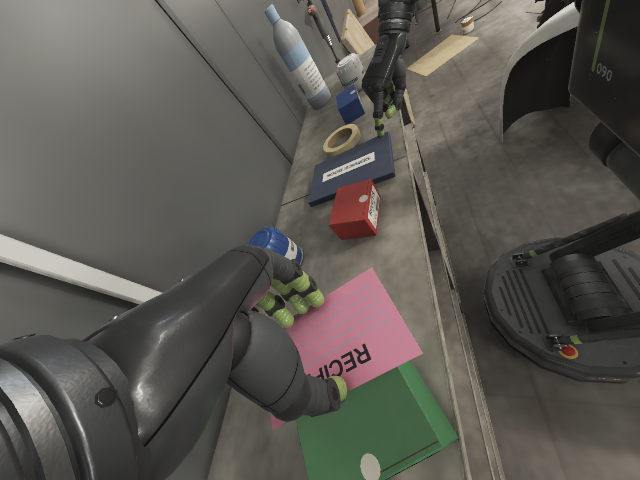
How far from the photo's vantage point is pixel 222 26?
589 millimetres

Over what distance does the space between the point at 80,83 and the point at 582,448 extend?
5.402 ft

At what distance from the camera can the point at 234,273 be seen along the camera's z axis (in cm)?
10.4

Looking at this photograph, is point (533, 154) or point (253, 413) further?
point (533, 154)

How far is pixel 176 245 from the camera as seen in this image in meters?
0.36

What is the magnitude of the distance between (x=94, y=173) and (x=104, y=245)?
0.10 meters

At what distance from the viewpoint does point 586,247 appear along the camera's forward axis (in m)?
0.77

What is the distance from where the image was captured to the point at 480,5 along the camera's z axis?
108.94 inches

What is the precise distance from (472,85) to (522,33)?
674mm

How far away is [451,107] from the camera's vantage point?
208.6 cm

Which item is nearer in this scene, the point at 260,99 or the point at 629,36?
the point at 629,36

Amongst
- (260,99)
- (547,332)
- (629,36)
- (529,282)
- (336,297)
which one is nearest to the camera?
(336,297)

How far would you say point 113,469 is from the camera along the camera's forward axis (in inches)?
1.74

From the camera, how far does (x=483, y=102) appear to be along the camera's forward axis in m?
1.91

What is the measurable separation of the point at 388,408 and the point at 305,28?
1534 millimetres

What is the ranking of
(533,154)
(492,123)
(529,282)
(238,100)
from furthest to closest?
1. (492,123)
2. (533,154)
3. (529,282)
4. (238,100)

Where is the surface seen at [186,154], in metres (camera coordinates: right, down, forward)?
(-0.247, -0.158, 0.417)

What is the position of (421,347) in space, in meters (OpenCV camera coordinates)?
(0.120, 0.127, 0.267)

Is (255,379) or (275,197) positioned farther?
(275,197)

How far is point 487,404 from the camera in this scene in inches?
38.43

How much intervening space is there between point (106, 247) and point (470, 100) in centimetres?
266.0

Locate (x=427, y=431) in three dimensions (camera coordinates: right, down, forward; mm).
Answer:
(78, 139, 164)

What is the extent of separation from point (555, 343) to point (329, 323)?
1.02 metres
